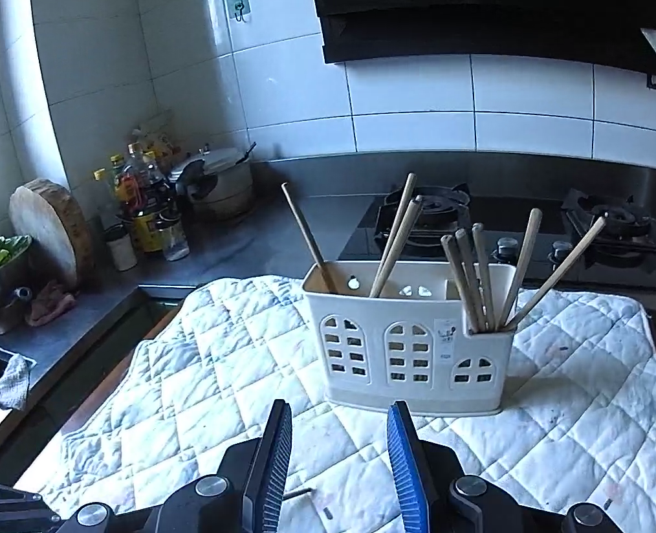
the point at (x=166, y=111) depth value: 119 centimetres.
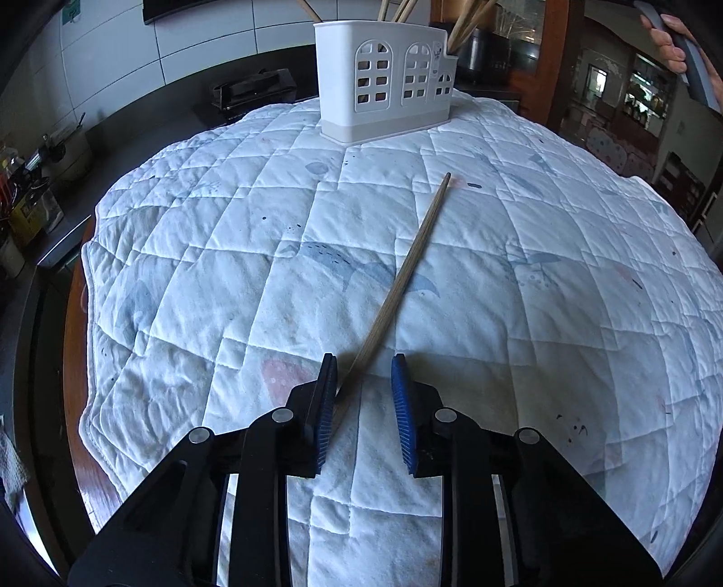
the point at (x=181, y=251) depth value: 18 centimetres.
